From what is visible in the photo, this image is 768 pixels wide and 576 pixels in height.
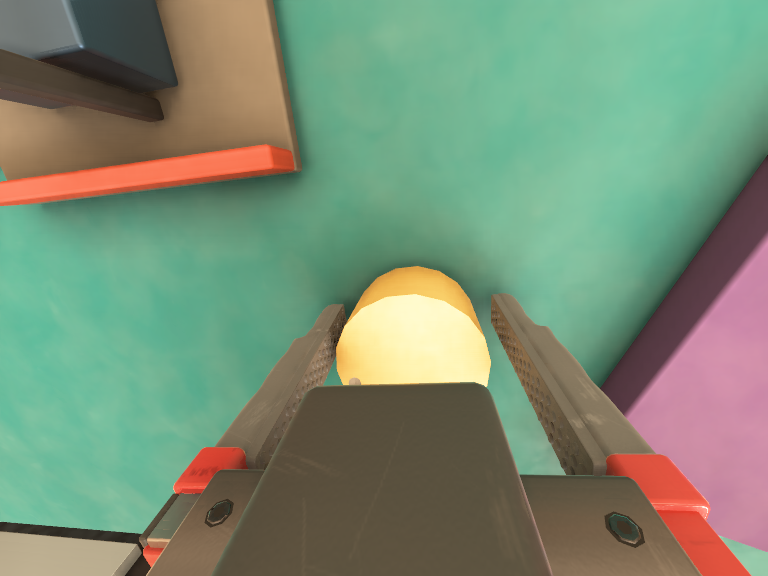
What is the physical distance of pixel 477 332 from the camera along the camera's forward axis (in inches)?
4.90

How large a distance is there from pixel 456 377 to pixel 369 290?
6.0 centimetres

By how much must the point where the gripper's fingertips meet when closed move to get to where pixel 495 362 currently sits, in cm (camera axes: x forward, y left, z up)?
(1.7, -5.1, -3.2)

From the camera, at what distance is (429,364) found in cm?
12.7

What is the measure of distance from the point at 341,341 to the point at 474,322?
5.9 centimetres

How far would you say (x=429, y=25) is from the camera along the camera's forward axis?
0.13 metres

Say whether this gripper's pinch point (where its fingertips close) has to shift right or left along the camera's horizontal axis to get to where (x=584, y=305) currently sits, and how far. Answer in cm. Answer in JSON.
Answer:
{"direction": "right", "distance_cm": 9.4}

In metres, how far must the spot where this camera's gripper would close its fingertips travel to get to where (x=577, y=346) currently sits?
0.10

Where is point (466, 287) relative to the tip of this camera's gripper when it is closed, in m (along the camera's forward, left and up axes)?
(0.003, -0.029, 0.014)

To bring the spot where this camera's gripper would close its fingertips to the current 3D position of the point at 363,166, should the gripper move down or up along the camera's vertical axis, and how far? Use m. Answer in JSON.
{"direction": "up", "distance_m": 0.078}

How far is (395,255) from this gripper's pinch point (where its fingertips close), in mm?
35

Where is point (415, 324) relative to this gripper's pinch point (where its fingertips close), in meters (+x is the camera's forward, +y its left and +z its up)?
(-0.044, 0.005, -0.001)

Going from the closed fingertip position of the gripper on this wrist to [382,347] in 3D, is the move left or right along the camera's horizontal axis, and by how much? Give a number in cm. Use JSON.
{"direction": "left", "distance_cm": 1.9}

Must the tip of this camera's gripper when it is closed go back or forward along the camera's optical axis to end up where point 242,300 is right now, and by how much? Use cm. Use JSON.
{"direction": "forward", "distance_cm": 2.6}

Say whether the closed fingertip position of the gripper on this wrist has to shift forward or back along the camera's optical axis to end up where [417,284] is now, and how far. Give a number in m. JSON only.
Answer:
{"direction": "back", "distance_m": 0.032}

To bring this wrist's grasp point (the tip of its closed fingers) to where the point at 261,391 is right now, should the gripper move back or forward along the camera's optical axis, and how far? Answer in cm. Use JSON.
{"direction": "back", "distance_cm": 6.4}

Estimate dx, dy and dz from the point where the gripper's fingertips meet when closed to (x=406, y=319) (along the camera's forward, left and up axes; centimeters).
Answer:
(-4.4, 0.9, 0.1)

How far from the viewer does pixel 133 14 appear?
123 millimetres

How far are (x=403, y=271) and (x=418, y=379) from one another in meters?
0.06

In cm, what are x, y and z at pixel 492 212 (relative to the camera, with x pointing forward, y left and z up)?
(15.6, -5.7, 4.0)
